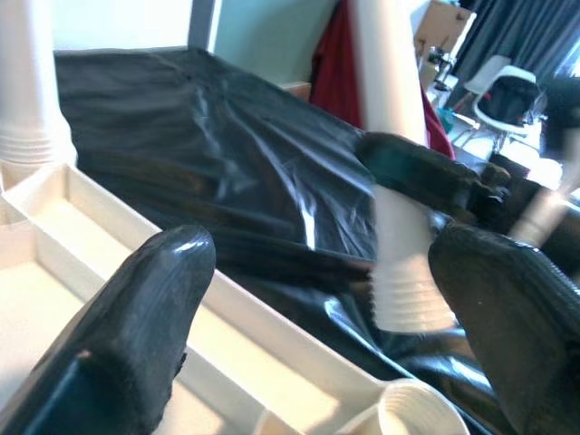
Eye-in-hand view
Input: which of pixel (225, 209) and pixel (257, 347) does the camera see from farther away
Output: Pixel (225, 209), by depth.
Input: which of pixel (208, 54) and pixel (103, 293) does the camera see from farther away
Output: Pixel (208, 54), by depth.
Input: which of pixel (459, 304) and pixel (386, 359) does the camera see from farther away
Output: Pixel (386, 359), by depth.
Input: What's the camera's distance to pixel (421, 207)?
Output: I'd estimate 19.3 cm.
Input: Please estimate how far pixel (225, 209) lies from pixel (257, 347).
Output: 17.3 cm or so.
